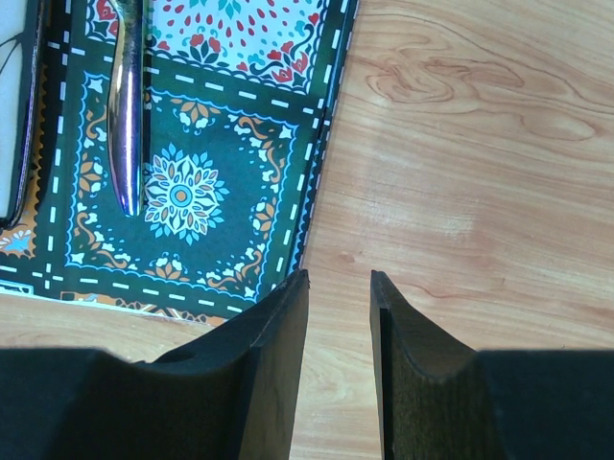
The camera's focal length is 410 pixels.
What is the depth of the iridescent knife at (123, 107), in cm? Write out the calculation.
Actual size ≈ 1.7 cm
Endpoints: (109, 107), (142, 108)
Size in pixels = √((142 − 109)² + (108 − 107)²) = 33 px
Depth = focal length × actual size ÷ size in pixels = 410 × 1.7 ÷ 33 = 21.1 cm
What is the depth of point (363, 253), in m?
0.237
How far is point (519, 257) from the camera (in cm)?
24.6
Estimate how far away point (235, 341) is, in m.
0.083
